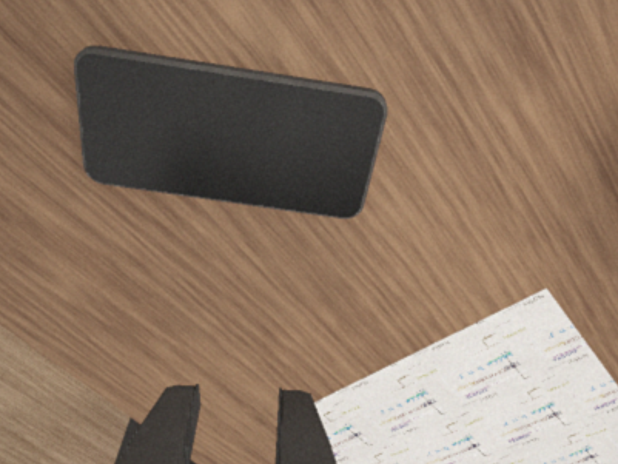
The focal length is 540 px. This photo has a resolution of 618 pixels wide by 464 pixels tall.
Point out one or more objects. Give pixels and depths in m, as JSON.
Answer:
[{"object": "phone", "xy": [227, 131], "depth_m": 0.257}]

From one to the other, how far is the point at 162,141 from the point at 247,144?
41mm

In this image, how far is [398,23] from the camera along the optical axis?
23.6 centimetres

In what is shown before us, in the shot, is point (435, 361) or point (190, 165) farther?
point (435, 361)

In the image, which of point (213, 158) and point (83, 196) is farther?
point (83, 196)

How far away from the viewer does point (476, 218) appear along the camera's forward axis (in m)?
0.291

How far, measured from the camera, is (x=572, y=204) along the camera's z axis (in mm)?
285

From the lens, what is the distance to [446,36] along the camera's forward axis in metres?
0.238

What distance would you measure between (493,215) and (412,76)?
0.091 meters

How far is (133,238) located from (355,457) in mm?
247

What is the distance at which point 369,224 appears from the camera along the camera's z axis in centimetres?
29.5

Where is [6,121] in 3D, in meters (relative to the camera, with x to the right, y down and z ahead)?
(-0.150, -0.055, 0.264)

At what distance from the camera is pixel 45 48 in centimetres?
24.4

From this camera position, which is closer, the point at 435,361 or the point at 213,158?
the point at 213,158

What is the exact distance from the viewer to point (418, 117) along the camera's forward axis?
260 millimetres

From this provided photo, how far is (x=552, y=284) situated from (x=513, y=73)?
13.3 cm

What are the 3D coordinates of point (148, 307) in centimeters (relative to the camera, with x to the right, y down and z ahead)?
(-10.0, 4.7, 33.4)

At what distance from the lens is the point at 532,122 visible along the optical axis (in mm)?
260
